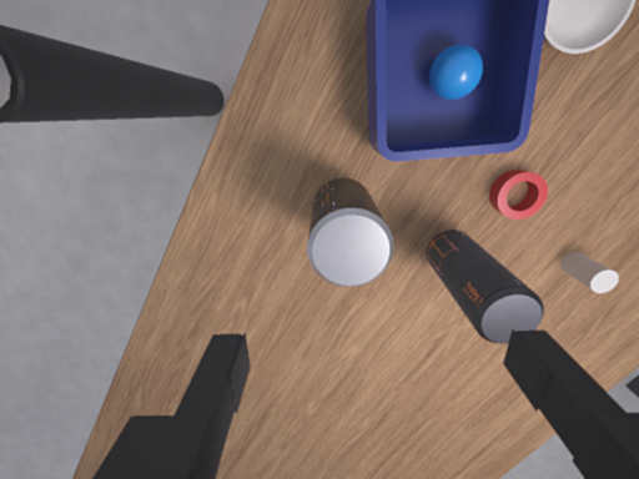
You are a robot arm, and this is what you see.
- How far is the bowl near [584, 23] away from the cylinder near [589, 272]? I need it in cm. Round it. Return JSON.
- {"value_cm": 24}
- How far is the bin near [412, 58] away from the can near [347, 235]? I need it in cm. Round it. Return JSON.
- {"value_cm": 19}
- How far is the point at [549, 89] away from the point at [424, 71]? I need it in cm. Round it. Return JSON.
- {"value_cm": 12}
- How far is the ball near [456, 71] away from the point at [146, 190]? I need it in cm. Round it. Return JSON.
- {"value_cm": 96}
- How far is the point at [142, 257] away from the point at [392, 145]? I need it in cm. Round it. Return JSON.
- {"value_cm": 101}
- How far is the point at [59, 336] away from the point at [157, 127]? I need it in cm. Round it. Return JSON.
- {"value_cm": 91}
